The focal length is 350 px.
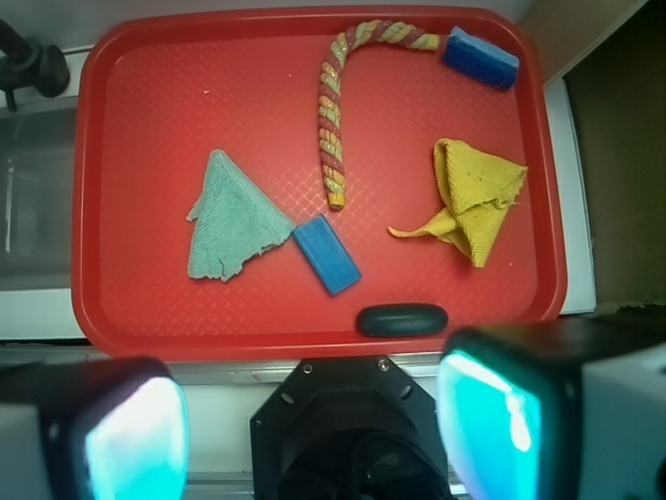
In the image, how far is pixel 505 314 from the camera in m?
0.298

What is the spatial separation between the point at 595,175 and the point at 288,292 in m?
0.292

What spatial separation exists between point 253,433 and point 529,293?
0.256 metres

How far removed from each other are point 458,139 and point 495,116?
0.140ft

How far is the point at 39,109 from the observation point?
0.295 meters

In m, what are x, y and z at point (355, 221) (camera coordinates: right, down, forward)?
(0.019, -0.024, 0.299)

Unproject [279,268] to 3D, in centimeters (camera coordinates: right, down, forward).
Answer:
(-4.4, 1.5, 29.0)

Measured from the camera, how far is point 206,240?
0.275 metres

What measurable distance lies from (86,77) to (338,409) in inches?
13.49

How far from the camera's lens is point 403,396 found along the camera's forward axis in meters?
0.268

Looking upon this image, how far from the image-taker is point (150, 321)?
0.277 m

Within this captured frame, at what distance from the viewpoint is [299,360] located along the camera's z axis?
28.2 centimetres

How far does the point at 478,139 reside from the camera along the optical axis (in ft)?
1.029

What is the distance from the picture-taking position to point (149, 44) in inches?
11.75

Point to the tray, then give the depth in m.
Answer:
[142,155], 0.288 m
